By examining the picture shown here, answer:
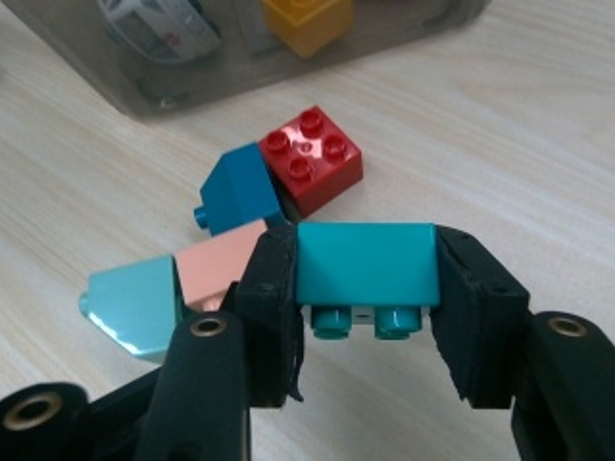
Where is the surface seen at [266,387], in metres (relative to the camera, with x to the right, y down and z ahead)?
(-0.008, 0.029, 0.077)

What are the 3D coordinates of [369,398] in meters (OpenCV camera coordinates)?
(0.021, 0.057, 0.140)

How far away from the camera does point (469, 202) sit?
16.4 cm

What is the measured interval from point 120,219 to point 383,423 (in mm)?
137

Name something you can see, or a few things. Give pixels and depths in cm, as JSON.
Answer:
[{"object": "teal brick", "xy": [364, 262], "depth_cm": 9.2}]

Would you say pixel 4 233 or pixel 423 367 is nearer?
pixel 423 367

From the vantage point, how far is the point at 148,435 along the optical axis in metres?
0.05

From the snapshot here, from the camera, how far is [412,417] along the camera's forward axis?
135 millimetres

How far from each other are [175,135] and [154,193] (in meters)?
0.03

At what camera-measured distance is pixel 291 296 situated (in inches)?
3.16

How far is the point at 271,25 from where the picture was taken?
17.3 cm

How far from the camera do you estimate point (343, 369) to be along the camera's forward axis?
145 mm

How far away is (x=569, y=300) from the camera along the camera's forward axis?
14.2cm

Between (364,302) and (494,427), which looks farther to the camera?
(494,427)

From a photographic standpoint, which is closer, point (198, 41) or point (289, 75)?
point (198, 41)

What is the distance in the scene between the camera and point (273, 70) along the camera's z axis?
0.647 ft

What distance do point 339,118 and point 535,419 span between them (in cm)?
15.3

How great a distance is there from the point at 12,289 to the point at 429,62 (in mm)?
213
